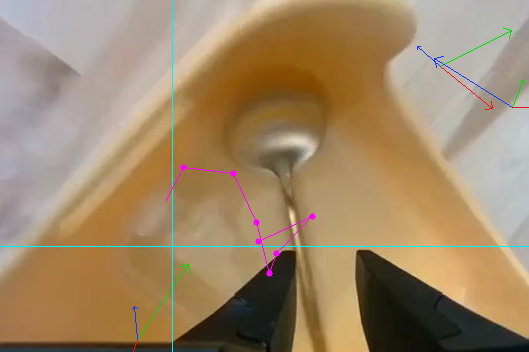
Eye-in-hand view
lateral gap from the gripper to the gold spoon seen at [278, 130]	Left 1.8 centimetres
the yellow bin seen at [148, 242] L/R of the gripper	Left
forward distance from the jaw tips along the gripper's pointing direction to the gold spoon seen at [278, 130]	5.4 centimetres
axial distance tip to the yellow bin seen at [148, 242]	5.0 centimetres
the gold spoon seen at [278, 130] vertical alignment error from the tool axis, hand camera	Up 3.3 centimetres
